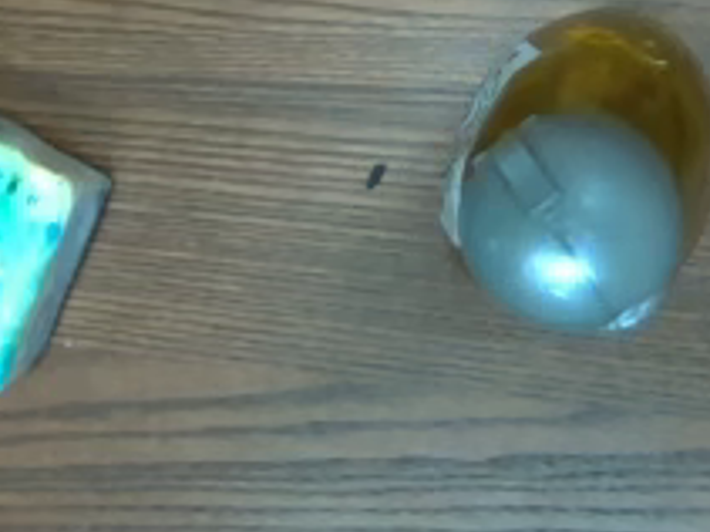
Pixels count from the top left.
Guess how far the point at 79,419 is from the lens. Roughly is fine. 364 millimeters
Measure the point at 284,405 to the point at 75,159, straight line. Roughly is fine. 101 millimeters
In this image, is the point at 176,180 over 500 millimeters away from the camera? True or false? false
